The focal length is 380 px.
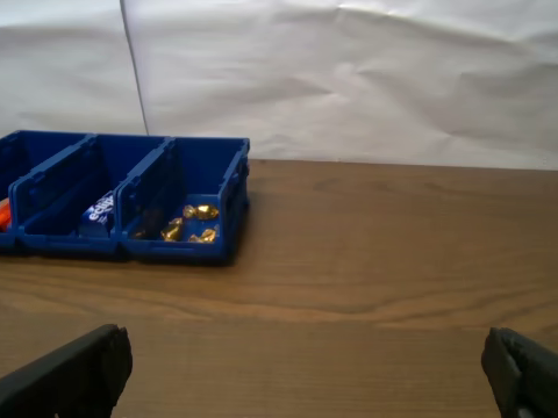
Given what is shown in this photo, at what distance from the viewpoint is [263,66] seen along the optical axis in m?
0.532

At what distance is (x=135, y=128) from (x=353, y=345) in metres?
0.474

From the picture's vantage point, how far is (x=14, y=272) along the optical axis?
395mm

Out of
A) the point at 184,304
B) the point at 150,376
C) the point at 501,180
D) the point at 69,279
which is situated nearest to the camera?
the point at 150,376

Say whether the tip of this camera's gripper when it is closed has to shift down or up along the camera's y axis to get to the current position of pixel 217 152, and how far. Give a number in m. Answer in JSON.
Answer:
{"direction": "up", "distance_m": 0.100}

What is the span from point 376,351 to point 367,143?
0.351 m

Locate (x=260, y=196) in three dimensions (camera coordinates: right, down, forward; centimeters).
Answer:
(-2.3, -1.6, 51.1)

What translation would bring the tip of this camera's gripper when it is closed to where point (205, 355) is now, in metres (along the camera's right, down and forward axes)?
(-0.065, 0.082, 0.198)

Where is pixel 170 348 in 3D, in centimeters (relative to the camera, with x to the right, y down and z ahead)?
(-8.4, 11.0, 30.4)

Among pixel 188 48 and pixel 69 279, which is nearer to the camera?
pixel 69 279

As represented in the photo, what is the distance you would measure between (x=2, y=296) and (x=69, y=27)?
0.376 meters

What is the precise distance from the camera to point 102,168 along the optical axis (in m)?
0.498

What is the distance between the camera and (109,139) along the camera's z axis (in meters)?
0.488

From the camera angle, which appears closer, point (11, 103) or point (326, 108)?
point (326, 108)

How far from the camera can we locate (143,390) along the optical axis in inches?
10.82

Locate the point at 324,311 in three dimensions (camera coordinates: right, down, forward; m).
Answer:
(0.041, 0.090, 0.331)

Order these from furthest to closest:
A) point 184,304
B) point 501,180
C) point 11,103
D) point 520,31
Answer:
point 11,103, point 501,180, point 520,31, point 184,304

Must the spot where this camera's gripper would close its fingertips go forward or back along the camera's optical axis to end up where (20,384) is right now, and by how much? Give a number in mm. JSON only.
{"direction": "back", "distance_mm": 32}

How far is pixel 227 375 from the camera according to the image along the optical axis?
281mm

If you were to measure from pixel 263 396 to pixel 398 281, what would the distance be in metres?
0.169

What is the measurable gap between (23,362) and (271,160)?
40.5 cm

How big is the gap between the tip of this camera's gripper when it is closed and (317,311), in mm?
242

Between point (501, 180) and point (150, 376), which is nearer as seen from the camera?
point (150, 376)

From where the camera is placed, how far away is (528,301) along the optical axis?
0.331 meters

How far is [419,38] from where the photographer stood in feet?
1.593

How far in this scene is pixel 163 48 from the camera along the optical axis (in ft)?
1.769

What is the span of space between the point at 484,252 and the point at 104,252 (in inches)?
15.42
